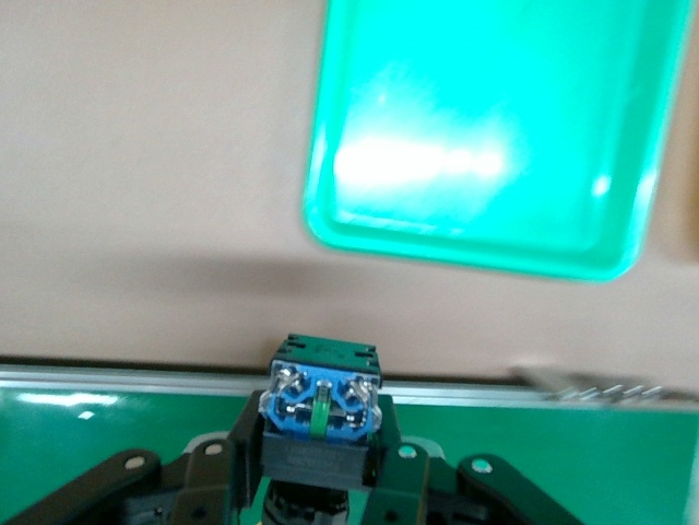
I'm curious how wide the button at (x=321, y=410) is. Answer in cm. 3.3 cm
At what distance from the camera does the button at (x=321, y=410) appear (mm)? 126 mm
